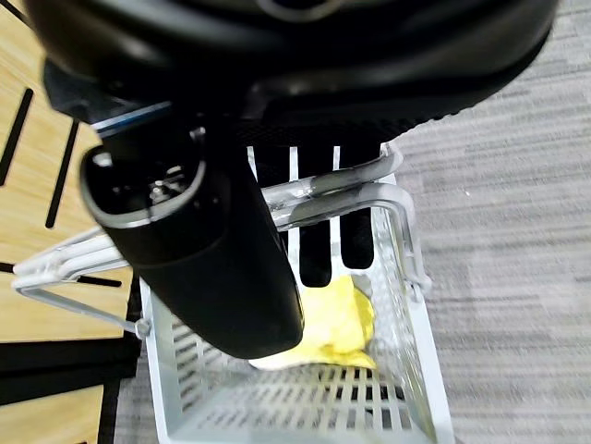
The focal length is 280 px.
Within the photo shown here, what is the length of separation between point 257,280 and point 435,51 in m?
0.059

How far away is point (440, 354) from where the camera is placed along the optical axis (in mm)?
527

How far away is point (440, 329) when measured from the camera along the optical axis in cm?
53.7

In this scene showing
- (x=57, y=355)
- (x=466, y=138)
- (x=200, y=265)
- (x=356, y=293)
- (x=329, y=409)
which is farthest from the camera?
(x=466, y=138)

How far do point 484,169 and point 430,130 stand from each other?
0.485ft

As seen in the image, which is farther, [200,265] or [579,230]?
[579,230]

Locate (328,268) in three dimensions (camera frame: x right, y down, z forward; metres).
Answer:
(0.016, 0.018, 0.133)

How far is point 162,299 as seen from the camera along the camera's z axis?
7.1 centimetres

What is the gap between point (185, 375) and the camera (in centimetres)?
32.5

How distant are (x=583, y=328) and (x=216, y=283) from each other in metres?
0.687

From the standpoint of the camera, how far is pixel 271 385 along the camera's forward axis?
1.146ft

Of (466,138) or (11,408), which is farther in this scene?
(466,138)

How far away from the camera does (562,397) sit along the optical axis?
0.463 m

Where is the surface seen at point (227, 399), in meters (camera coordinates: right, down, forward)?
(-0.080, 0.202, 0.335)

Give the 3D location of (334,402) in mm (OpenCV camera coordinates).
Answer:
(44, 186, 302)

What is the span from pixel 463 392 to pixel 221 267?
0.611 meters

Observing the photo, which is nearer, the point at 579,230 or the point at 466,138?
the point at 579,230

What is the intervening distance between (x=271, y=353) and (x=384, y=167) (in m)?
0.077

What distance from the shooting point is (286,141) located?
0.076m

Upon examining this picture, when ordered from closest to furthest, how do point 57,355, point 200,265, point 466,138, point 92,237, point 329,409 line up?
point 200,265, point 92,237, point 329,409, point 57,355, point 466,138

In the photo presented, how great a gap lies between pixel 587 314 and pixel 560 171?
0.280 meters

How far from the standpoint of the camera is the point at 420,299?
0.203 meters

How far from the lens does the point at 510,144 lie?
0.604m
